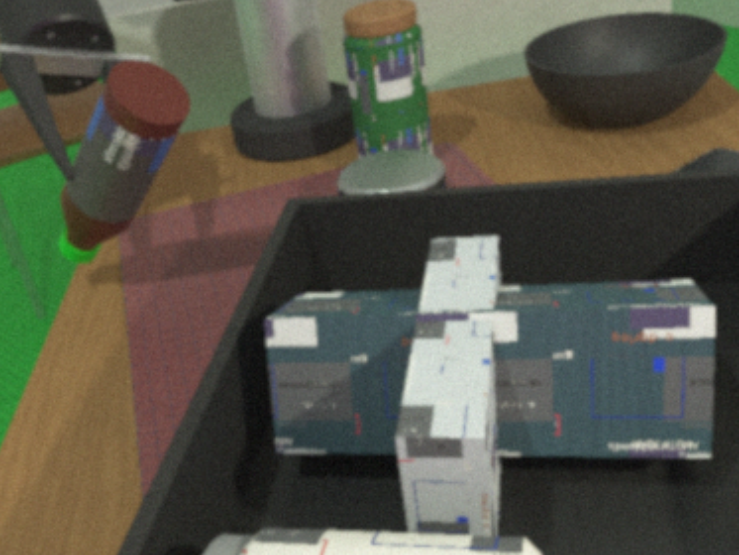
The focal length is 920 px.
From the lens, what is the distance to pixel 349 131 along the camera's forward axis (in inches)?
35.07

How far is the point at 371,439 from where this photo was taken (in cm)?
45.4

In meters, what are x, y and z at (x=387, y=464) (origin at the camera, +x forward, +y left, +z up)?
(0.483, -0.009, -0.099)

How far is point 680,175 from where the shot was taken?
1.870ft

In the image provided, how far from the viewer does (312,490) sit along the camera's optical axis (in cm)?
47.2

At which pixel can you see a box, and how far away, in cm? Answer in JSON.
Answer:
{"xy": [452, 397], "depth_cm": 38.6}

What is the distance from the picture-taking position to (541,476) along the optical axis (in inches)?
18.22

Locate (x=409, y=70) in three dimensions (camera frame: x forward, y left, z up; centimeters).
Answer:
(75.9, -3.0, 16.4)

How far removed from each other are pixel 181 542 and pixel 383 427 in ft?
0.383

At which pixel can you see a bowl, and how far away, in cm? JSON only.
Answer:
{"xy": [625, 54], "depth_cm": 90.7}

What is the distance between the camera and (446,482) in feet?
1.240

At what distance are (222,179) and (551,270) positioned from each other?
372 millimetres

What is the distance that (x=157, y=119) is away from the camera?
0.577 m

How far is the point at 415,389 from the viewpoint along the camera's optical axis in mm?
394

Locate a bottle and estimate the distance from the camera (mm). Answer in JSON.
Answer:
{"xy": [119, 155], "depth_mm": 593}
